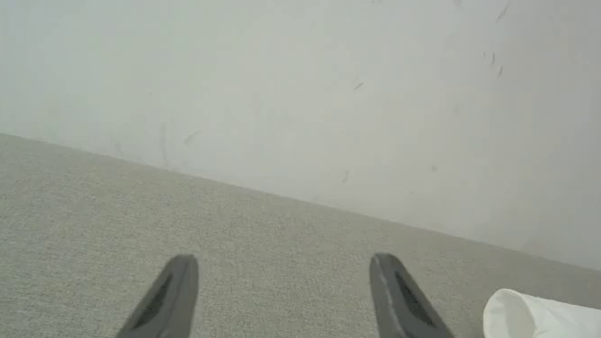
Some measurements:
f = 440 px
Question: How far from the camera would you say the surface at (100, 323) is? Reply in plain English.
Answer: 24.9 cm, roughly.

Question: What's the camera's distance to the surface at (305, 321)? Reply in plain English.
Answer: The camera is 28.9 cm from the surface at (305, 321).

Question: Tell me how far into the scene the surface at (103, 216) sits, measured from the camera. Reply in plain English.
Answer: 34.5 cm, roughly.

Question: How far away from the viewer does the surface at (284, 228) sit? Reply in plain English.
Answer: Its depth is about 38.8 cm.

